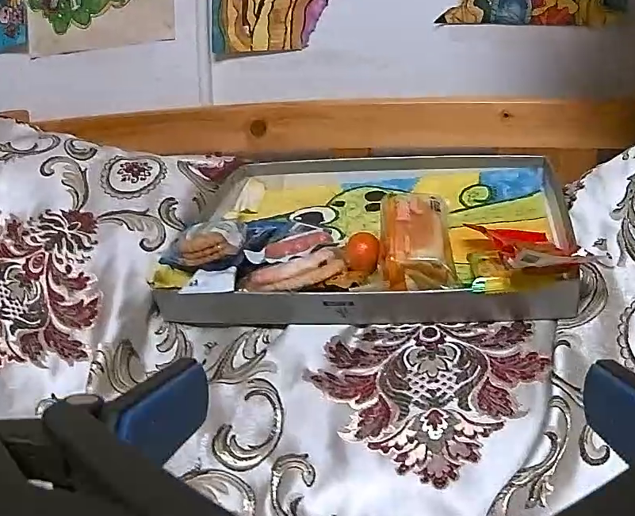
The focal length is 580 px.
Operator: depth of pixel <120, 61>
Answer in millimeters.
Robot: 759 millimeters.
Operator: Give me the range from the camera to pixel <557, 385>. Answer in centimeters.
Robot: 34.8 centimeters.
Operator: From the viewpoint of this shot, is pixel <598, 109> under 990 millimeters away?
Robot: Yes.
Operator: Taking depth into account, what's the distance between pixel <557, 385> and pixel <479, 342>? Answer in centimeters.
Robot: 7.3 centimeters.
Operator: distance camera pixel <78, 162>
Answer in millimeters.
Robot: 578 millimeters.
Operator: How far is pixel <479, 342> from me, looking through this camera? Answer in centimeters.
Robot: 40.7 centimeters.
